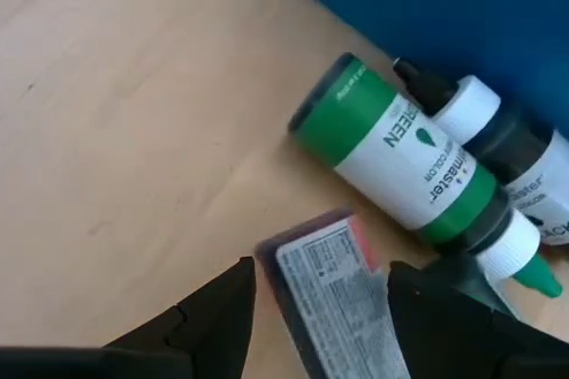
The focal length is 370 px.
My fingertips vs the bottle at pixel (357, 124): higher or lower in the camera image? Lower
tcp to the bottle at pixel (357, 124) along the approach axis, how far 27 mm
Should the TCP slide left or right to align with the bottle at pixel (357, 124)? Right
